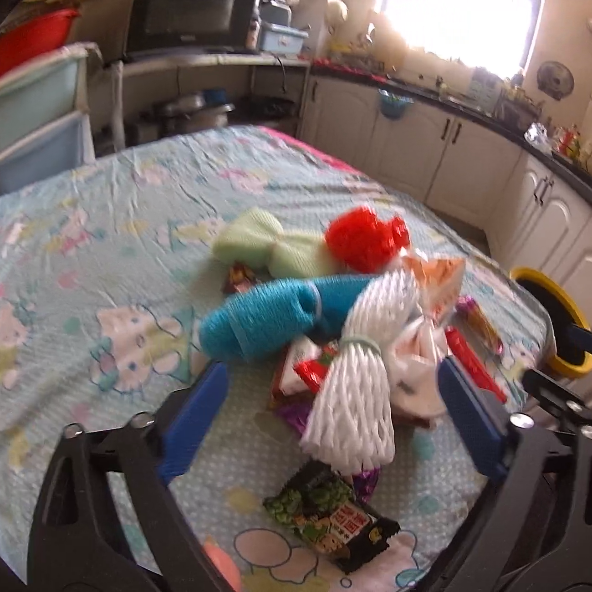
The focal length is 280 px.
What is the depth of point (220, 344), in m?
0.176
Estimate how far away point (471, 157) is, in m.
1.255
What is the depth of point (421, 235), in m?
0.396
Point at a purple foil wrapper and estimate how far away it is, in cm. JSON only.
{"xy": [294, 414], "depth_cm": 17.1}
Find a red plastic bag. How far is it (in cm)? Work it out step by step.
Position in the image: (363, 241)
Edge pixels: (347, 212), (388, 262)
Span in the image = sqrt((388 - 347)**2 + (262 - 212)**2) = 65 px
Physical span ~ 6.2 cm
Distance = focal length * physical span / span in the image = 280 * 6.2 / 65 = 26.7 cm
